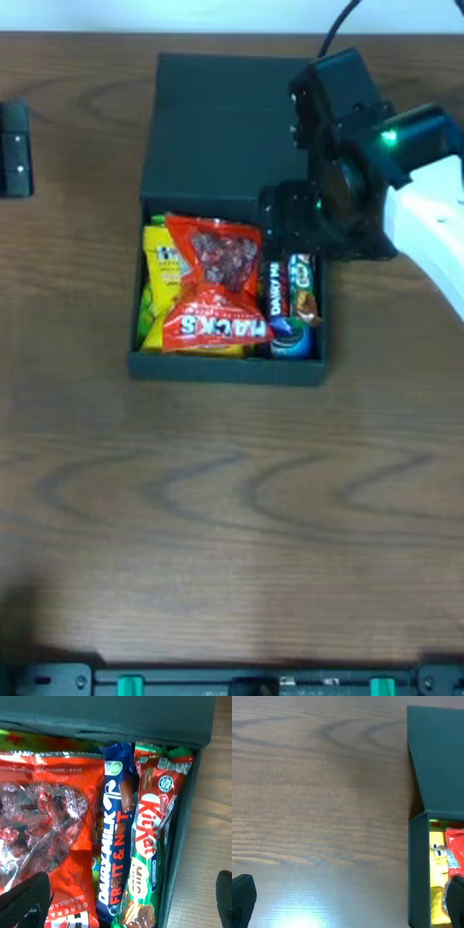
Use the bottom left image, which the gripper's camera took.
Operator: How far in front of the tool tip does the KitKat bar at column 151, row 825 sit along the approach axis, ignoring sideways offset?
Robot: 1.6 inches
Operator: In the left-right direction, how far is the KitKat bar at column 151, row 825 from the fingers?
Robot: 0.5 inches to the right
